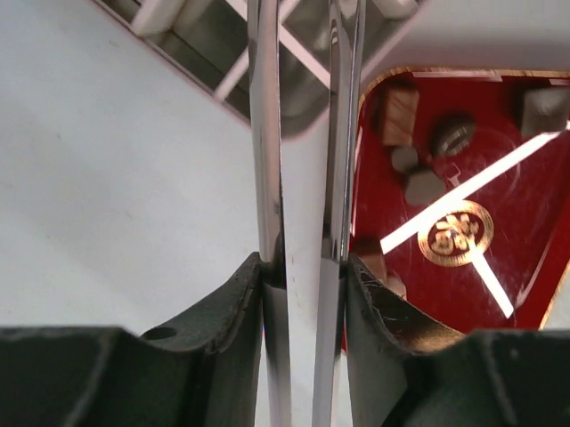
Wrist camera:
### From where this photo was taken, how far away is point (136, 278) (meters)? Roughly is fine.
0.32

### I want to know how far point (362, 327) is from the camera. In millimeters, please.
76

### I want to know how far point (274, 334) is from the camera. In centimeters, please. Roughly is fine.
12

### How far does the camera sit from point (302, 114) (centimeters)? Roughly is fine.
24

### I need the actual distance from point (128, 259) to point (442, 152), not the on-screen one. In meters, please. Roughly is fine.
0.25

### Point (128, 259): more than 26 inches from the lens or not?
Nope

